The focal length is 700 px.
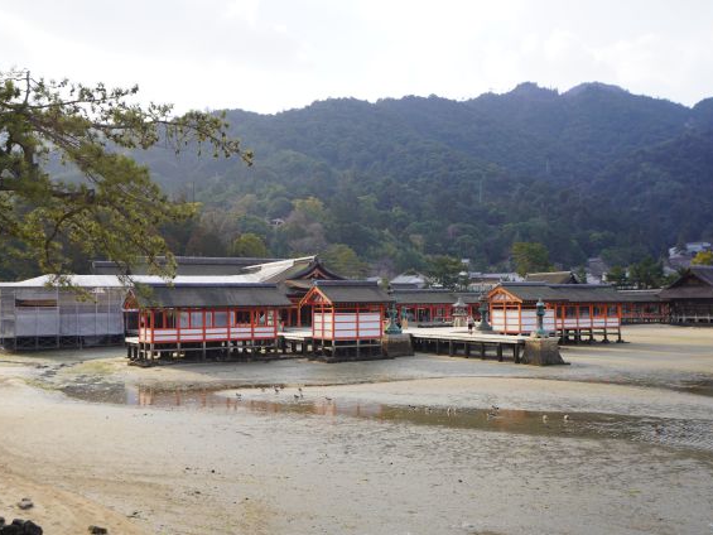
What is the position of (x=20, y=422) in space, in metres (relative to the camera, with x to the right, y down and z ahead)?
(-7.97, 3.67, 16.69)

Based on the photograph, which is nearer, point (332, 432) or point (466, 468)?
point (466, 468)

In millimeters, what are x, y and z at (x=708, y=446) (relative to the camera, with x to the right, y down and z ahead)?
(7272, 3689, 14352)

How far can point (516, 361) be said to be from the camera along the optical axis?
101 ft

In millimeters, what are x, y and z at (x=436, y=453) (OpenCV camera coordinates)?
(1569, 3672, 13771)

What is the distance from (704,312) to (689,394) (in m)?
42.6

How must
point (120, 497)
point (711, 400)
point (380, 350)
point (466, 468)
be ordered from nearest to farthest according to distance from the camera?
point (120, 497) < point (466, 468) < point (711, 400) < point (380, 350)

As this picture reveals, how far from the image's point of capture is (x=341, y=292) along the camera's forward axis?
33417 millimetres

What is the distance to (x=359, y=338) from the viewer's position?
110 feet

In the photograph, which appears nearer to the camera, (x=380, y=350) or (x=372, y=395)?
(x=372, y=395)

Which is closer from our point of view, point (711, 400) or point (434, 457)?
point (434, 457)

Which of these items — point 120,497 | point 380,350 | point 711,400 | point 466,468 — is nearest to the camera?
point 120,497

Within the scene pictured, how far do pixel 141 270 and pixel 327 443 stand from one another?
4121cm

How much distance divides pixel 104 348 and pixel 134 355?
6748 millimetres

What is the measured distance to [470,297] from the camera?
57.5 meters

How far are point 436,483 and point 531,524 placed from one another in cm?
226

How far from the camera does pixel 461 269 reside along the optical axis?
75684mm

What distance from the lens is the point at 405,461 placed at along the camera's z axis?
519 inches

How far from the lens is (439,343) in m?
36.1

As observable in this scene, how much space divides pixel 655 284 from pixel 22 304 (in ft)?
204

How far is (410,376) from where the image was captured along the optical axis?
26.9 m

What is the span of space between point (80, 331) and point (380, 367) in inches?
742

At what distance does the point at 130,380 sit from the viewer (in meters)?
26.1
